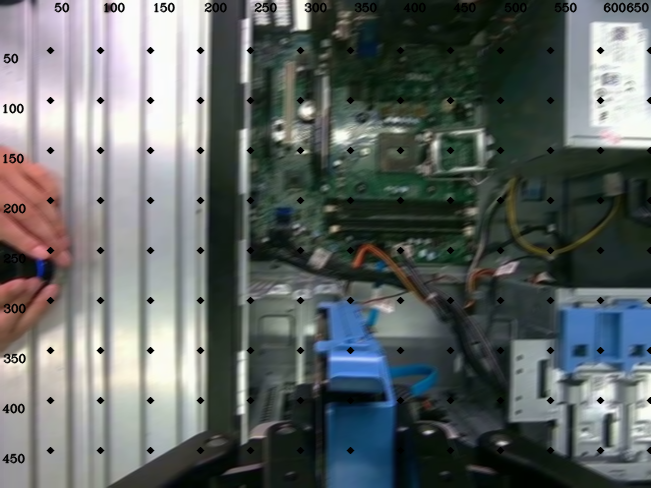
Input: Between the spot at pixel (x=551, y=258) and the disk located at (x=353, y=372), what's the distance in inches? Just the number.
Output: 13.6
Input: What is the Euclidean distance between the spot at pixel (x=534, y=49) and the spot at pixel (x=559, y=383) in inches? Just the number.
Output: 10.7
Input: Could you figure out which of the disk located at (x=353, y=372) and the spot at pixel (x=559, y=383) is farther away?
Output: spot at pixel (x=559, y=383)
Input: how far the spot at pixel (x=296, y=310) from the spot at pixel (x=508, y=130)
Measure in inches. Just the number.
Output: 11.0
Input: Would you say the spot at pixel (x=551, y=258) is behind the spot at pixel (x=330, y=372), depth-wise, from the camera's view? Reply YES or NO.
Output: YES.
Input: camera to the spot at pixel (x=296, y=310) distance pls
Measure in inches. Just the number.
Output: 17.4
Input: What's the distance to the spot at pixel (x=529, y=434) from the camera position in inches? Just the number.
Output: 12.6
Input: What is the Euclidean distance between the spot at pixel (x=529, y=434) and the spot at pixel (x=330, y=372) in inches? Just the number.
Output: 10.8
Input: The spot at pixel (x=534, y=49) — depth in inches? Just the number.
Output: 13.4
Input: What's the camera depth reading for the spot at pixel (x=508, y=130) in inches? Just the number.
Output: 15.1
